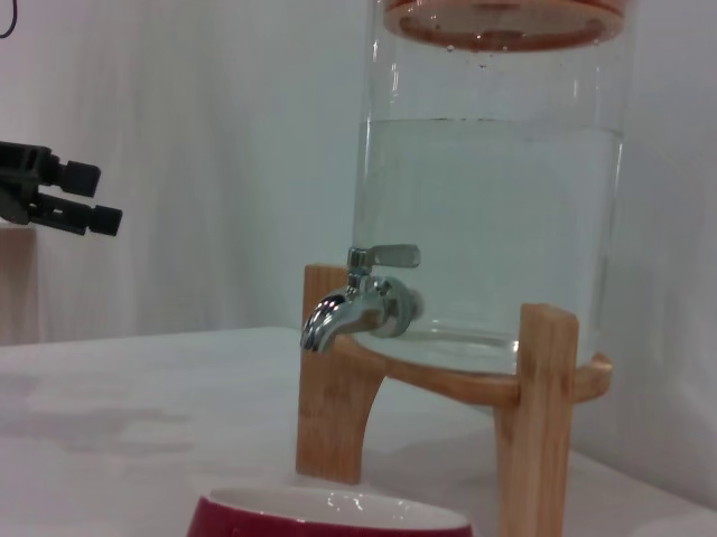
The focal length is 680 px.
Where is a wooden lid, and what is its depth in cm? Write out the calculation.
Location: (466, 25)
Edge pixels: (387, 26), (622, 26)
Size in pixels = 622 - 387 = 235 px
Actual size ~ 12.2 cm
Distance from the camera = focal length * actual size / size in pixels = 680 * 12.2 / 235 = 35.3 cm
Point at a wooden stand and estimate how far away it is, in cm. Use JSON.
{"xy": [533, 399], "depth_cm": 33.3}
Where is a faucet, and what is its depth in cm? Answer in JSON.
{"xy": [374, 304], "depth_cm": 35.7}
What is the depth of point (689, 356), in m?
0.467
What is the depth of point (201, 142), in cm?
109.0
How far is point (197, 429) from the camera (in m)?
0.531
